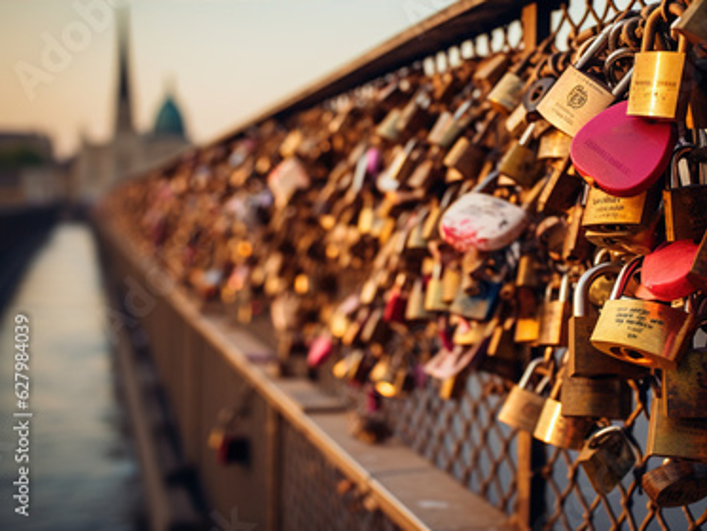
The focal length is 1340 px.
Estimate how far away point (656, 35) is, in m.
0.656
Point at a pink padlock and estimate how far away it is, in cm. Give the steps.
Position in the image: (622, 150)
Edges: (569, 152), (671, 150)
Size in pixels = sqrt((671 - 569)^2 + (152 - 150)^2) = 102 px
Real size: about 4.8 cm
Distance = focal length * real size / size in pixels = 1340 * 4.8 / 102 = 63.1 cm
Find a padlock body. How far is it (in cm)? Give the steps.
Position in the image: (639, 332)
Edges: (596, 327), (687, 332)
Size in pixels = sqrt((687 - 596)^2 + (332 - 327)^2) = 91 px
Real size: about 4.2 cm
Distance = focal length * real size / size in pixels = 1340 * 4.2 / 91 = 61.8 cm
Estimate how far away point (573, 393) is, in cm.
68.9
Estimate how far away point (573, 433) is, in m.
0.718
